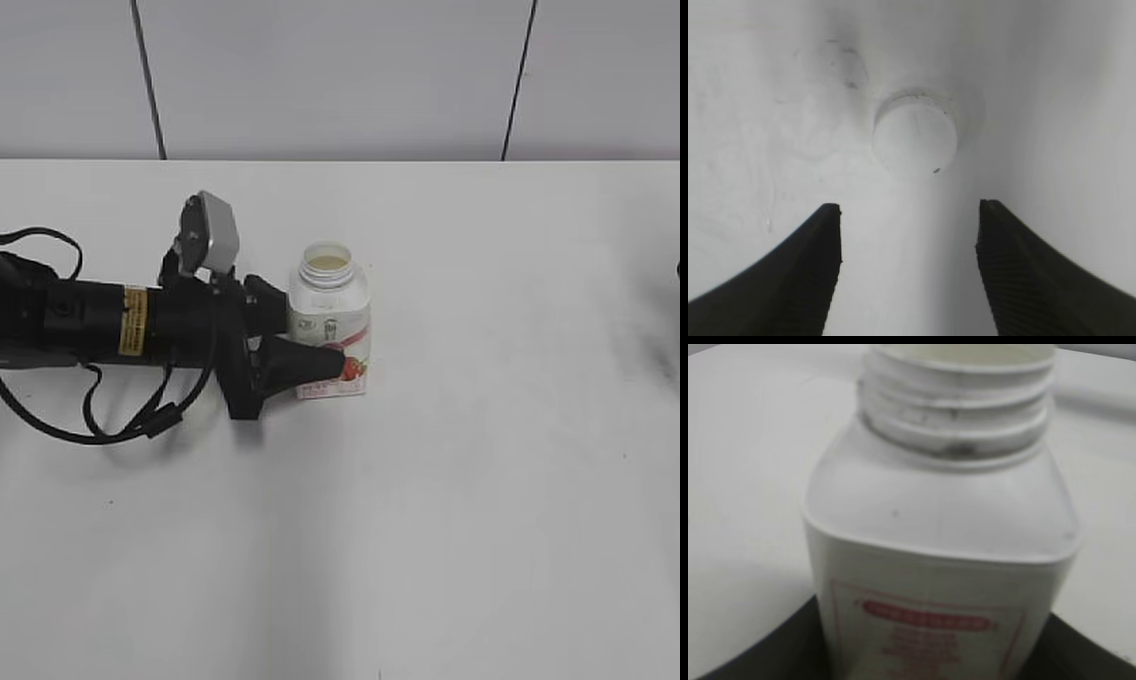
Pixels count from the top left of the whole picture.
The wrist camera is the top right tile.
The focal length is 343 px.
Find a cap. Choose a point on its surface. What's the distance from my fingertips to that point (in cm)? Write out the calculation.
Where the fingertips would meet: pixel (910, 227), depth ≈ 12.1 cm
Cap: pixel (914, 137), depth ≈ 16.0 cm
Ahead = object depth - fingertip depth = 16.0 - 12.1 = 3.9 cm
Right of the fingertips ≈ 0.2 cm
Down from the fingertips ≈ -3.4 cm
Total distance = √(ahead² + right² + down²) = √(3.9² + 0.2² + (-3.4)²) = 5.2 cm
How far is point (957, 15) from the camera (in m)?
0.14
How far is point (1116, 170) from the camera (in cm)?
16.6
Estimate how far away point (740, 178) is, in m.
0.17
